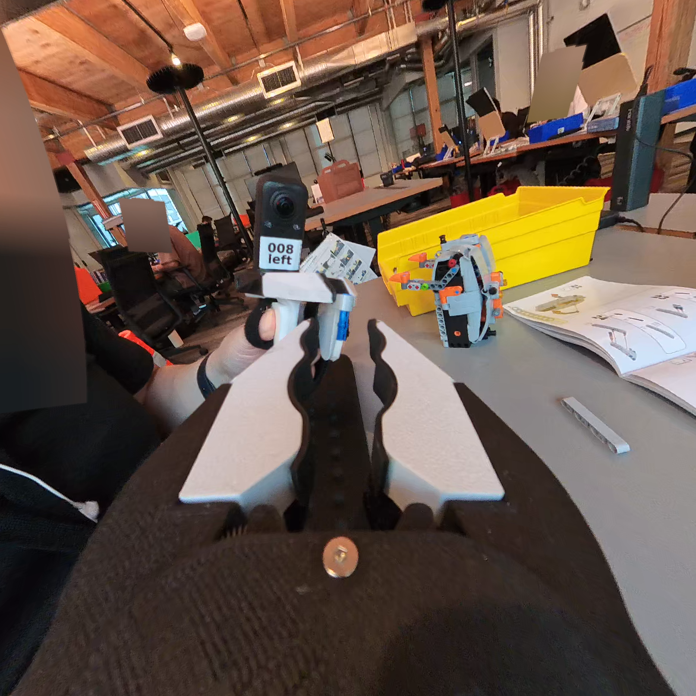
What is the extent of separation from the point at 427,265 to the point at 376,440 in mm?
345

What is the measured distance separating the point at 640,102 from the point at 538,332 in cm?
49.1

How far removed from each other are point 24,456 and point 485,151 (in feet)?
13.30

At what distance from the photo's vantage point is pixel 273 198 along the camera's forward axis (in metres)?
0.26

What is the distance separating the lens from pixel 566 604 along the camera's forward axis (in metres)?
0.05

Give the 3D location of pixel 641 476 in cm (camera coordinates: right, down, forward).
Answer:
(18.4, 8.0, 18.9)

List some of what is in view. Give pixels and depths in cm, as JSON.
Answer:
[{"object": "yellow bin", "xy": [511, 230], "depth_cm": 40.3}, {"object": "open instruction booklet", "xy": [627, 327], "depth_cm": 27.6}, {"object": "loose grey beam", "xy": [594, 425], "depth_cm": 21.9}, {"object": "pin", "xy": [342, 323], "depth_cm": 15.4}]

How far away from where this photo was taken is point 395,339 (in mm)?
116

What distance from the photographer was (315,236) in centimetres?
204.0

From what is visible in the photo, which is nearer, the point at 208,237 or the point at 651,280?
the point at 651,280

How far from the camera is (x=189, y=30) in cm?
358.1

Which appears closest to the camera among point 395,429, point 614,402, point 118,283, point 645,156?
point 395,429

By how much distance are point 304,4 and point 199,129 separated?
3.93 meters

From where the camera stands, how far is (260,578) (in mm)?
48

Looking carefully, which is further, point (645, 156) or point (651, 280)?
point (645, 156)

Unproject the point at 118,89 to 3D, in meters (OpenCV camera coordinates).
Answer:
(-3.551, -4.009, 4.630)

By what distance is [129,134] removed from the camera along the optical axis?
16.167 ft

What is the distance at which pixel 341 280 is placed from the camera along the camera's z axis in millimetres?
175
